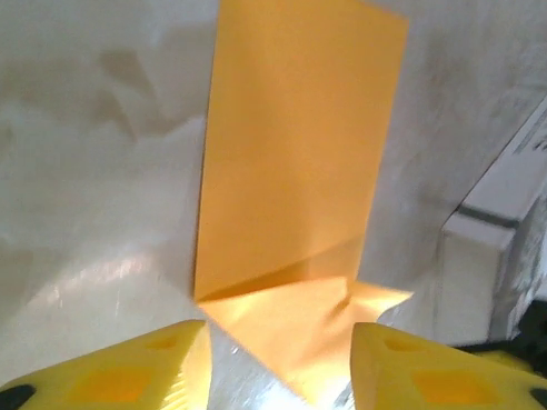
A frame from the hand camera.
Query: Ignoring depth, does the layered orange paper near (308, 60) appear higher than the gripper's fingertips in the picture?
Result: Yes.
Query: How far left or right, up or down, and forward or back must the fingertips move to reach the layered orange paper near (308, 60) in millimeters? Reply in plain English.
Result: The layered orange paper near (308, 60) is 9 mm to the right, 45 mm up and 78 mm forward.
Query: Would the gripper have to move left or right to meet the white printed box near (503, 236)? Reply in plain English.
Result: Should be right.
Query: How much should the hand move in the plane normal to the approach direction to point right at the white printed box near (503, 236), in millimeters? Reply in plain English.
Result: The alignment correction needed for the white printed box near (503, 236) in the gripper's own frame is 139 mm to the right and 76 mm down.
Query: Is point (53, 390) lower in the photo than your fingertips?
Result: Yes.
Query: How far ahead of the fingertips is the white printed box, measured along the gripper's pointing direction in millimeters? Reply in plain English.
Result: It's 161 mm.
